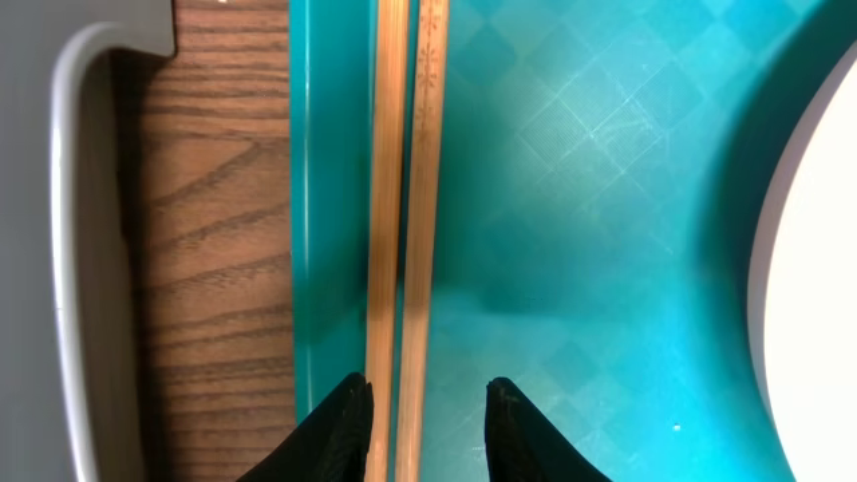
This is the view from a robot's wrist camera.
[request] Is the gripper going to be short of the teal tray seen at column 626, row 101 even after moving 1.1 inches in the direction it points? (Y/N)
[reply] Y.
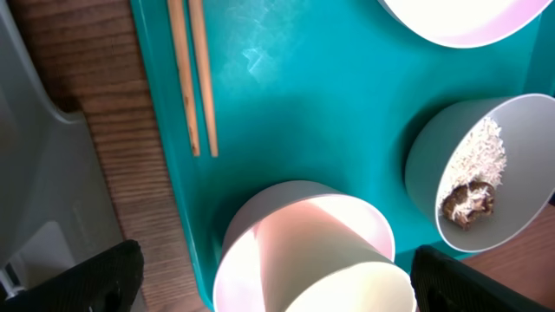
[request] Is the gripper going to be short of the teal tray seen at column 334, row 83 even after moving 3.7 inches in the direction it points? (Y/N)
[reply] Y.
